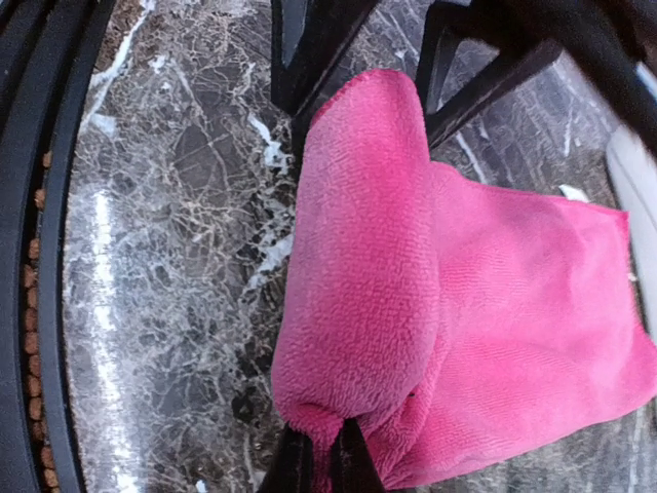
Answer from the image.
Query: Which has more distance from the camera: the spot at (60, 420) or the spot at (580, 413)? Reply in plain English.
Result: The spot at (580, 413) is deeper.
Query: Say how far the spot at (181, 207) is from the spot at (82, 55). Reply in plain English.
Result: About 10.2 cm apart.
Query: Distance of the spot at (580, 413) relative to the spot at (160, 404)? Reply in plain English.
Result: Straight line: 19.0 cm.
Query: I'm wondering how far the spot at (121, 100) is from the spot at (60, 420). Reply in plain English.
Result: It comes to 13.0 cm.
